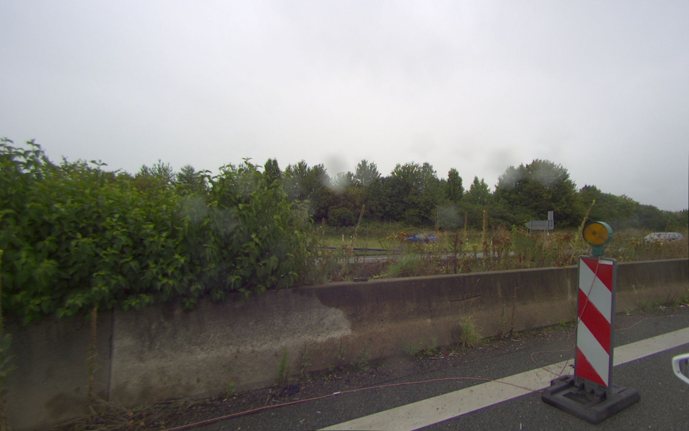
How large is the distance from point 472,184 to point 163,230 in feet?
214

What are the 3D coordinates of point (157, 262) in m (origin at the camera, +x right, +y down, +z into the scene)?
(-1.53, 0.34, 2.85)

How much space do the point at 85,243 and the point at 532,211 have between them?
61.1 meters

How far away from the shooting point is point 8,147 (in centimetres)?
267

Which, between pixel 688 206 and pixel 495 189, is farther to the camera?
pixel 688 206

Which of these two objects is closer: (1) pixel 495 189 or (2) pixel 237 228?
(2) pixel 237 228

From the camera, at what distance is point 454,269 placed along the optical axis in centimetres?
544

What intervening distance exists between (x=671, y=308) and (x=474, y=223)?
5107 centimetres

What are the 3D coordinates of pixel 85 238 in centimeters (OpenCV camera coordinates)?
(-199, 15, 268)

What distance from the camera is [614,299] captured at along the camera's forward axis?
19.8 ft

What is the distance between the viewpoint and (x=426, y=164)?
6302 cm

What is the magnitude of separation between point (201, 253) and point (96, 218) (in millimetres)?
925

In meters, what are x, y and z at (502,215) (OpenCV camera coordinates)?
(24.43, -0.45, 55.63)

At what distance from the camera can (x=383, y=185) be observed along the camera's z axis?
5729 cm

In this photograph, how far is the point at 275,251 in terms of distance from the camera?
10.8 ft

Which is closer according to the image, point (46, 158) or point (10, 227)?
point (10, 227)

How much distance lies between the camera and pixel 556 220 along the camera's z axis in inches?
2204

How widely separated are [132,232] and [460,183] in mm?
61586

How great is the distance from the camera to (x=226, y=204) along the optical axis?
10.5 feet

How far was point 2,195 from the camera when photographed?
8.28 feet

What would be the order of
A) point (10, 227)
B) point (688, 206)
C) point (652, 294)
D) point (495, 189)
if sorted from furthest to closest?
point (688, 206) → point (495, 189) → point (652, 294) → point (10, 227)

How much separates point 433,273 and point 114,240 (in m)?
3.38

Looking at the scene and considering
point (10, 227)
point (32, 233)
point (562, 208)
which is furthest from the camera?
point (562, 208)
